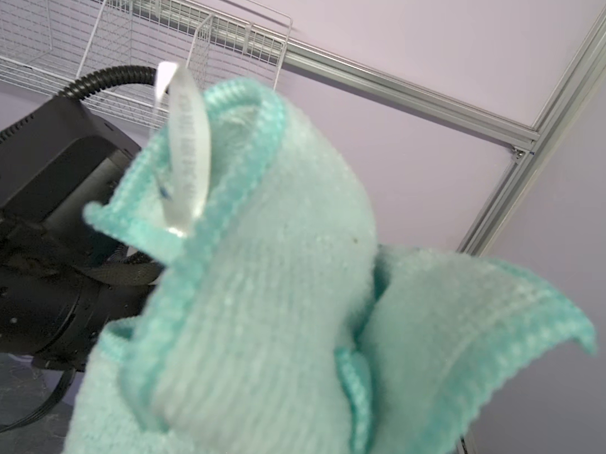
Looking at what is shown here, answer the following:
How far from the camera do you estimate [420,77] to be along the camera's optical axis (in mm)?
597

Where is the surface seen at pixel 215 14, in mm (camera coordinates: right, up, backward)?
(-129, 299, -547)

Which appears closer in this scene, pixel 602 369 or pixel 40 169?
pixel 40 169

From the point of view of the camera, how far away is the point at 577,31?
544mm

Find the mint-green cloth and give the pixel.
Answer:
(261,324)

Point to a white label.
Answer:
(186, 151)

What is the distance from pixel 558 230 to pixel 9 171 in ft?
2.22

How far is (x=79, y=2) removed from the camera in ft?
1.84

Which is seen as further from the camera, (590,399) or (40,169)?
(590,399)

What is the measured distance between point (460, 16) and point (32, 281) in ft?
2.01

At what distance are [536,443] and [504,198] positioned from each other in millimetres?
372

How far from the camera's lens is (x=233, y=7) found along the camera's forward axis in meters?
0.56

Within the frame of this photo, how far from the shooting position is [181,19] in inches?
21.89

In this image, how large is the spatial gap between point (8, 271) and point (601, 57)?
29.53 inches

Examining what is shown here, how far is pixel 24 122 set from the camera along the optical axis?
18.1 cm

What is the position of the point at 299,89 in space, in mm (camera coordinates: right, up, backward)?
(-3, 216, -609)

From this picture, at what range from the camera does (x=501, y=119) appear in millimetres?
617

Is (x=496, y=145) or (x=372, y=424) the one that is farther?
(x=496, y=145)

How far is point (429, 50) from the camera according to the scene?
57.2cm
